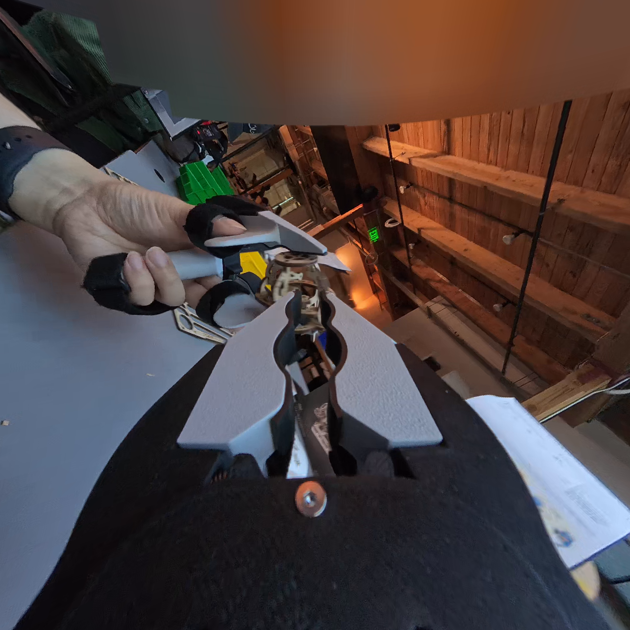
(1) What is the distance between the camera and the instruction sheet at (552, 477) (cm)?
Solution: 49.1
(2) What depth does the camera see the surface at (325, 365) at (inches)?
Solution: 92.3
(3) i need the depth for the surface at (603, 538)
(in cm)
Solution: 41.6
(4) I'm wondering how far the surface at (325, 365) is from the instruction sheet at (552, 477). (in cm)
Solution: 189.2
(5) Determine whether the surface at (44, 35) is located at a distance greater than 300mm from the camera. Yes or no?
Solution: yes
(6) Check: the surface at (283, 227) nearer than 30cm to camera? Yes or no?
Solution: yes
